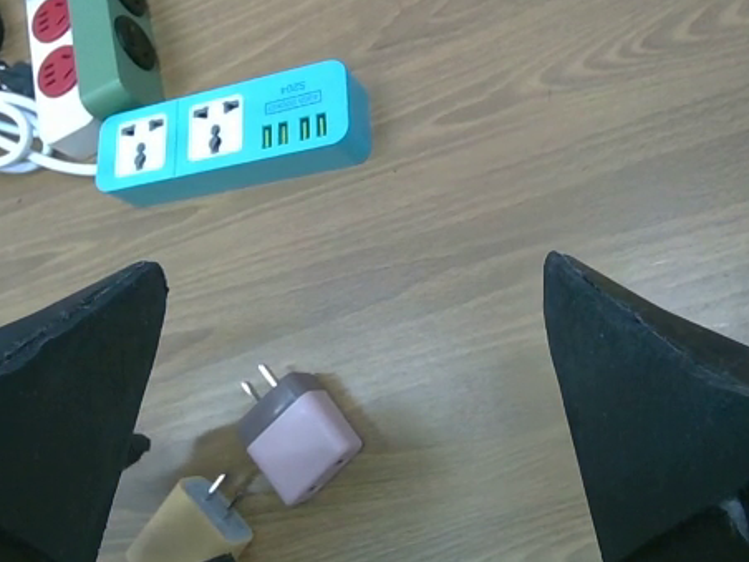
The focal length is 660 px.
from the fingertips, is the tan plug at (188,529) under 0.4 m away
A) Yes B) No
A) Yes
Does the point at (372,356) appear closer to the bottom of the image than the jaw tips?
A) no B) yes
B) yes
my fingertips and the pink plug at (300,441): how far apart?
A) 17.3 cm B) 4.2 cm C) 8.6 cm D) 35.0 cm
A) 17.3 cm
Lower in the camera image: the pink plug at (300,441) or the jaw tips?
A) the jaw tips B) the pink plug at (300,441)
B) the pink plug at (300,441)
